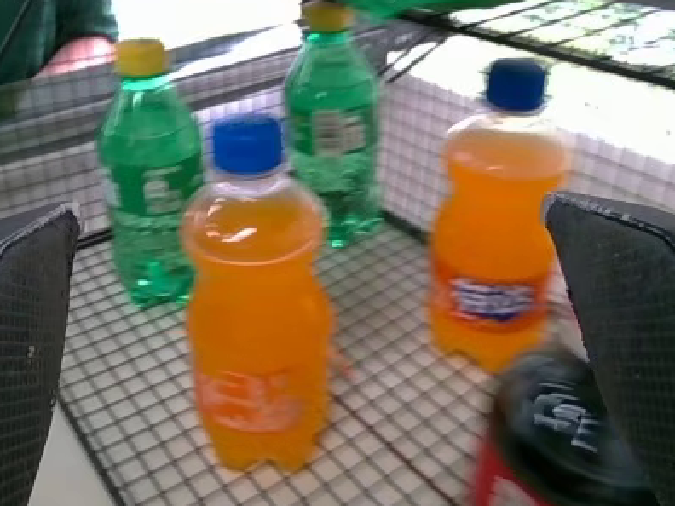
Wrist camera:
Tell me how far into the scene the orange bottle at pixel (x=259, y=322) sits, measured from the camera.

0.256 meters

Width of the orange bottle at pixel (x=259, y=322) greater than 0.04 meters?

Yes

